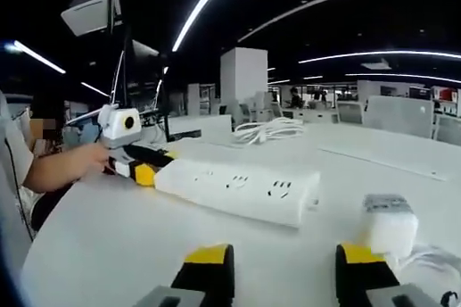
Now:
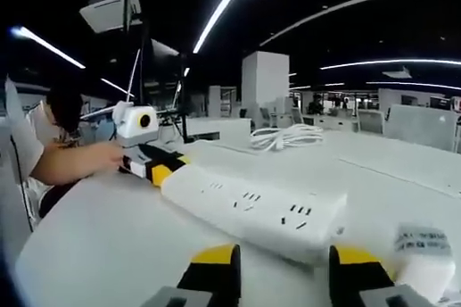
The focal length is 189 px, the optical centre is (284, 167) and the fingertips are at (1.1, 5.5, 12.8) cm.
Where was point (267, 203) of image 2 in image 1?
[255, 182]
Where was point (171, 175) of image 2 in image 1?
[162, 170]
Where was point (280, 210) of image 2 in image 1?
[266, 186]
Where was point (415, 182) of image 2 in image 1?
[392, 166]
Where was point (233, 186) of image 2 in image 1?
[224, 172]
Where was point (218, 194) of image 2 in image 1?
[210, 179]
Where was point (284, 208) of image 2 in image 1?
[269, 184]
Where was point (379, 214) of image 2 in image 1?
[354, 192]
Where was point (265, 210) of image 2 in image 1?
[253, 187]
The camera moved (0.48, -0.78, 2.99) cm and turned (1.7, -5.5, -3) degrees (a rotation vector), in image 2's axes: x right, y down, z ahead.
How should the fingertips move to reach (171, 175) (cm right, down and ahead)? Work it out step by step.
In image 1: (162, 170)
Lens distortion: too large to triangulate
Estimated depth ≈ 21.0 cm
Right of the camera ≈ -14.4 cm
Down from the camera ≈ 1.1 cm
From the fingertips = (right, down, depth) − fingertips = (-14.4, 1.1, 21.0) − (1.1, 5.5, 12.8) = (-15.5, -4.4, 8.2) cm
If I closed now, would that point be between the fingertips? no
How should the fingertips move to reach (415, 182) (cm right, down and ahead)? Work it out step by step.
In image 1: (392, 166)
Lens distortion: too large to triangulate
Estimated depth ≈ 25.9 cm
Right of the camera ≈ 21.8 cm
Down from the camera ≈ 2.6 cm
From the fingertips = (right, down, depth) − fingertips = (21.8, 2.6, 25.9) − (1.1, 5.5, 12.8) = (20.7, -2.9, 13.1) cm
If I closed now, would that point be between the fingertips? no
